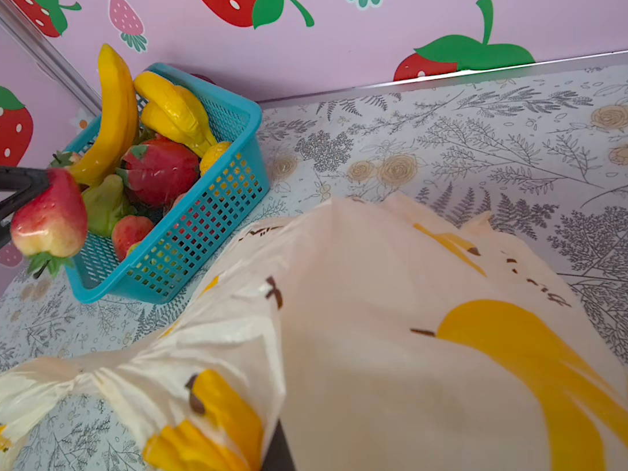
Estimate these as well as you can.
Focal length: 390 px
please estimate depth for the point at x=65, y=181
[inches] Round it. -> 13 in
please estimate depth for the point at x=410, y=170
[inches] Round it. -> 16 in
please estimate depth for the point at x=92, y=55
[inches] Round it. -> 26 in
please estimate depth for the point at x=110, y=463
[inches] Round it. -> 15 in
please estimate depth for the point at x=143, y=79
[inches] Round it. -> 19 in
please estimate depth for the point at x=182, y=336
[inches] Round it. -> 4 in
